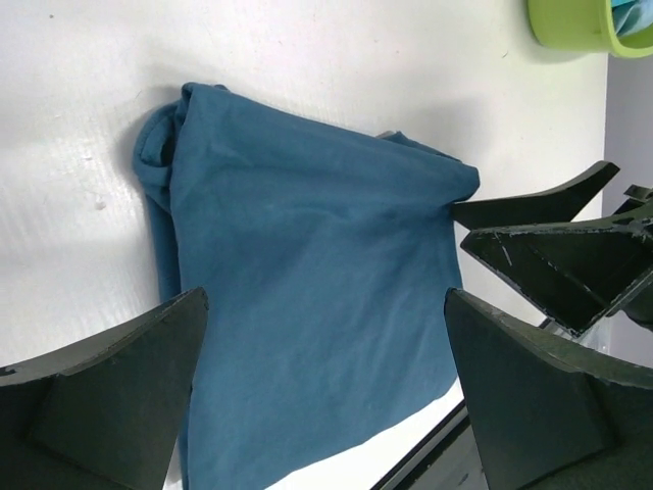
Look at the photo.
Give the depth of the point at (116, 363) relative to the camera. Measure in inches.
about 3.3 inches

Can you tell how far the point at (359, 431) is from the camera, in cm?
about 30.3 centimeters

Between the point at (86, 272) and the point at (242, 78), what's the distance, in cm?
about 13.1 centimeters

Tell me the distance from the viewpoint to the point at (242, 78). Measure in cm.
about 21.7 centimeters

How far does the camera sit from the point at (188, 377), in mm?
about 127 millimeters

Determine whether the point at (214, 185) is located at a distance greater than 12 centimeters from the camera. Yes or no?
yes

